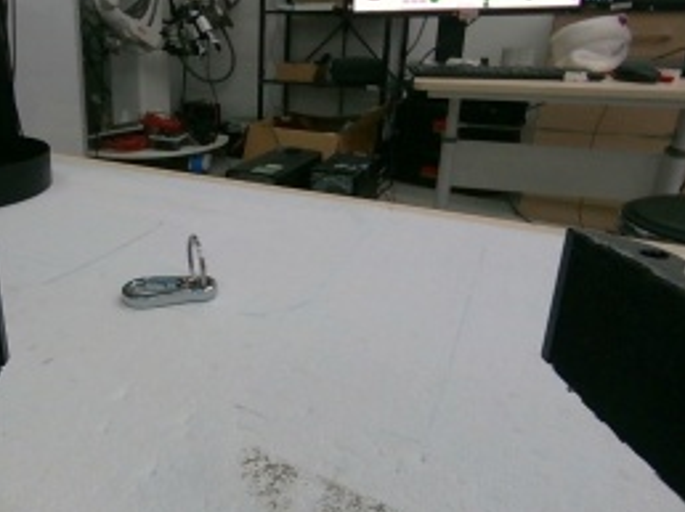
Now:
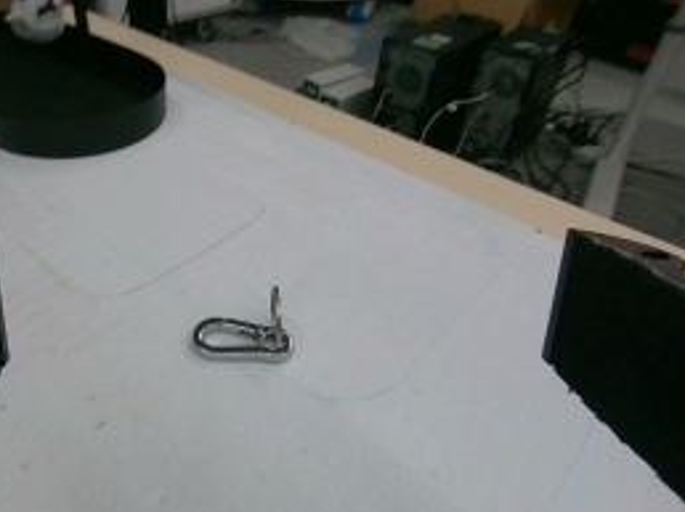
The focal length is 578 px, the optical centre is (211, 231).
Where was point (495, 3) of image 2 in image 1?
[311, 141]
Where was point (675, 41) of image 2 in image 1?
[450, 148]
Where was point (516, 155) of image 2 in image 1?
hidden
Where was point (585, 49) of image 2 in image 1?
[389, 175]
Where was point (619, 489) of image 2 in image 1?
[505, 322]
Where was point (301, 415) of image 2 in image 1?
[237, 326]
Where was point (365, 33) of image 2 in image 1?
hidden
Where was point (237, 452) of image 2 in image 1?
[187, 355]
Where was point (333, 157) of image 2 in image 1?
[212, 189]
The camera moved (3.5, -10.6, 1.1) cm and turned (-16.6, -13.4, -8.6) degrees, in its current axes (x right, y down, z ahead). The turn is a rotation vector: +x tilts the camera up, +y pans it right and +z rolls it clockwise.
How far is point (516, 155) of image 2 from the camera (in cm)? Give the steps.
Match in image 1: hidden, so can't triangulate
Depth by eye ~ 167.4 cm
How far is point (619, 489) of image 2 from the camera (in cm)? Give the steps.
Match in image 1: (505, 322)
Lens distortion: small
With the camera's turn undone = (505, 322) rotated by (16.6, 13.4, 8.6) degrees = (688, 215)
Disparity in y = 215 - 489 = -274 px
Pixels from centre = 215 - 231 = -16 px
Depth = (focal length * move down - pixels from centre * move ahead) / disparity = (578 * (-10.6) - (-16) * 1.1) / (-274) = (-6126.8 - (-17.6)) / (-274) = -6109.2 / (-274) = 22.3 cm
